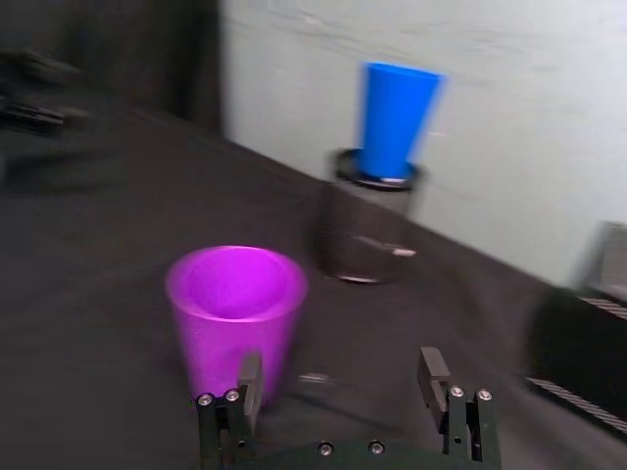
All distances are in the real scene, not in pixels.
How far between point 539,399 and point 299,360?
16.7 centimetres

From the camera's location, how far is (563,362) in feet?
0.83

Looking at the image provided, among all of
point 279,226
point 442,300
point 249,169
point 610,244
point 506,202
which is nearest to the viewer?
point 610,244

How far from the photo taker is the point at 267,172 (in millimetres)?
539

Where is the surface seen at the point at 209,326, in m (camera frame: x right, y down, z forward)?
(-0.048, 0.042, 0.177)

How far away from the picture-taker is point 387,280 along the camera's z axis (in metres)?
0.35

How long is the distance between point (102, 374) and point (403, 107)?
0.880ft

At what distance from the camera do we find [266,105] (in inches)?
36.66

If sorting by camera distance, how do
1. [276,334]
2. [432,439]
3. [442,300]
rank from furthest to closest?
[442,300], [432,439], [276,334]

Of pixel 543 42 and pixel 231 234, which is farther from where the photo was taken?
pixel 543 42

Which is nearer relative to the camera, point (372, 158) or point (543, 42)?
point (372, 158)

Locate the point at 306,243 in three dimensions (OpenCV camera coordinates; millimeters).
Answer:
(-7, 8, 395)

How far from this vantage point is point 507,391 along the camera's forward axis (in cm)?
26.5

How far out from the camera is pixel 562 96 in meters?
0.54

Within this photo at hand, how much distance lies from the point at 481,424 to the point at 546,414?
0.17m

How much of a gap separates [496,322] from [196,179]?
0.37 m

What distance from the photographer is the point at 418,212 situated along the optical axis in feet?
2.48

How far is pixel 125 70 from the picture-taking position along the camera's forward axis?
79.8 cm

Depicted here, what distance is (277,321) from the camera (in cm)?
18.6

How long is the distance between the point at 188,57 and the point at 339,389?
87.6cm

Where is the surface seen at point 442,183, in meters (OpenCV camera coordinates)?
(0.237, -0.095, 0.704)

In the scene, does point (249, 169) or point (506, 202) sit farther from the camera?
point (506, 202)

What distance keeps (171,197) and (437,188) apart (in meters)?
0.48
